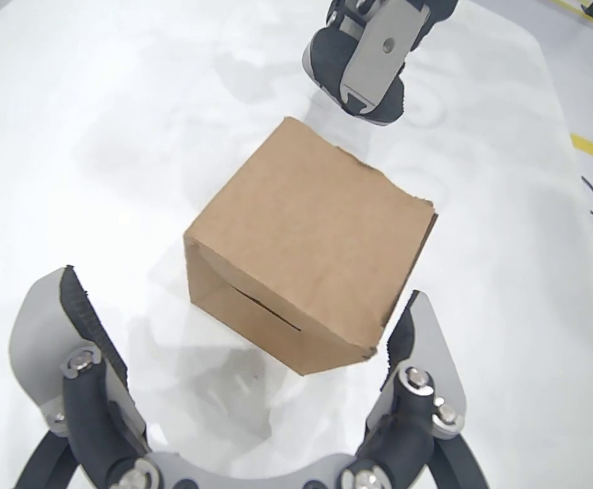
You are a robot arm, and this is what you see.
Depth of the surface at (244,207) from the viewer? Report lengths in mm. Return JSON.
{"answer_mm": 118}
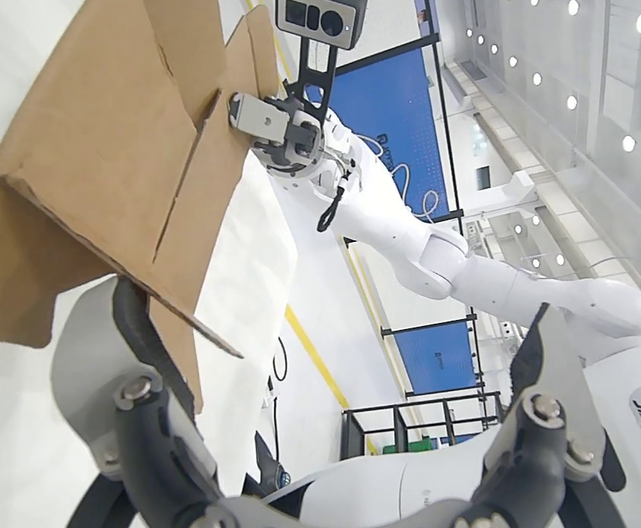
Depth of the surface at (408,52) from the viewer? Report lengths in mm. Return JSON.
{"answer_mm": 2556}
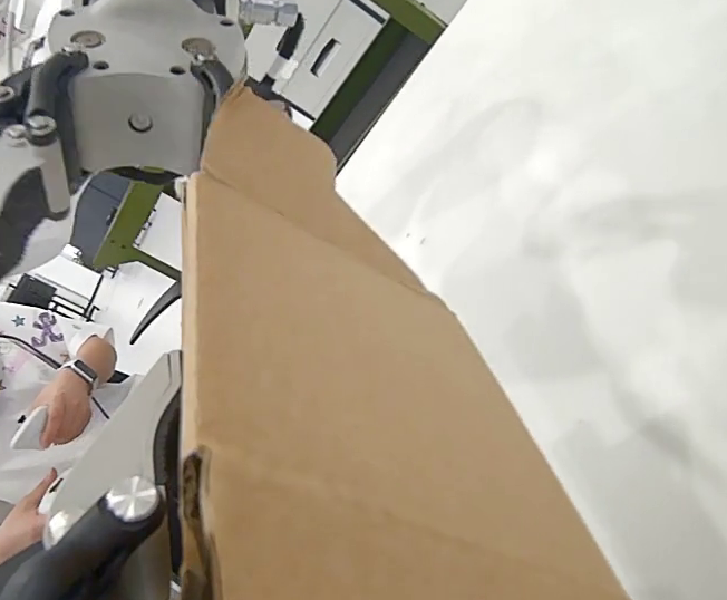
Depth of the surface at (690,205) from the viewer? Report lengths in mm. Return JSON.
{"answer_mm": 246}
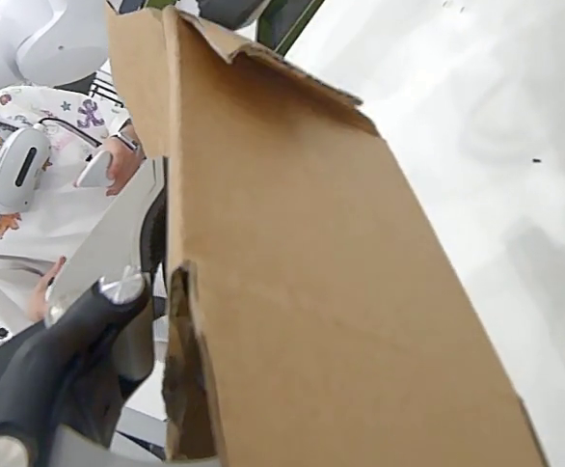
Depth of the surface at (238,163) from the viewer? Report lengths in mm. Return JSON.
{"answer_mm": 82}
